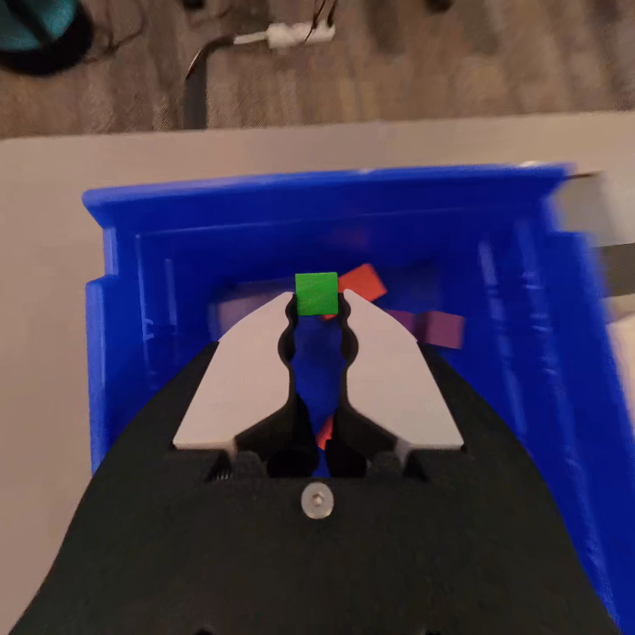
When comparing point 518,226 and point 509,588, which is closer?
point 509,588

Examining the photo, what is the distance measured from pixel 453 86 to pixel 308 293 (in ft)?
4.998

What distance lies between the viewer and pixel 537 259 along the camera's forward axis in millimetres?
143

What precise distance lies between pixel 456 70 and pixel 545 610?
65.88 inches

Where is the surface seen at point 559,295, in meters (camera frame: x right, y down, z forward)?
(0.123, -0.011, 0.135)

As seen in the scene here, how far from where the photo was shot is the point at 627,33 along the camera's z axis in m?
1.308

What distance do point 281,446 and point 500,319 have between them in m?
0.161

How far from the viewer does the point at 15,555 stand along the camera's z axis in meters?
0.164

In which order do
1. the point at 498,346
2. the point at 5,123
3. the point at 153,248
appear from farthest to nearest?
the point at 5,123
the point at 498,346
the point at 153,248

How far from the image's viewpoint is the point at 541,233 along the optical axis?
0.459 feet

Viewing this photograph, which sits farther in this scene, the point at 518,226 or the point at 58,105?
the point at 58,105

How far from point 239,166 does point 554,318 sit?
9.31 inches

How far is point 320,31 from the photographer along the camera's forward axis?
1.059 meters

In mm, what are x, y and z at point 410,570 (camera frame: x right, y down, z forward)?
(14, 39, 41)

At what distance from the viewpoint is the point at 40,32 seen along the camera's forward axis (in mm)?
866

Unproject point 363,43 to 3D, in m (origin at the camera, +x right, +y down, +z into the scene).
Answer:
(0.192, -1.143, 1.110)

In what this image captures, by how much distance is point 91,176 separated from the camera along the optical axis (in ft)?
0.657

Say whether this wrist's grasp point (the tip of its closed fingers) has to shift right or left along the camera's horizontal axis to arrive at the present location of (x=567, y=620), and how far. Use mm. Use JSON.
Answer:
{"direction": "right", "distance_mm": 34}

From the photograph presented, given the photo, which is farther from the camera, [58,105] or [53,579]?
[58,105]

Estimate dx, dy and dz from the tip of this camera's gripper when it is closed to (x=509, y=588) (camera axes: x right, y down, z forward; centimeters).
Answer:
(2.8, 5.1, -10.4)

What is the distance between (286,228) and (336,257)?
0.185 ft

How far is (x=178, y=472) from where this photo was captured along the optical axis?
5.7cm

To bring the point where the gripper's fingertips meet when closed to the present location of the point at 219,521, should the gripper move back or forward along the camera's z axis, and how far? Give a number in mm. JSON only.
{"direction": "back", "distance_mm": 97}

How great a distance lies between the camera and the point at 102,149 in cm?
20.4

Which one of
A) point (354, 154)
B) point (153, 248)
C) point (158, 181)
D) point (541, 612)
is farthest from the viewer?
point (354, 154)

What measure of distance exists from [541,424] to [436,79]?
1.505 m

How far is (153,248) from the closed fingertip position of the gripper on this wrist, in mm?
86
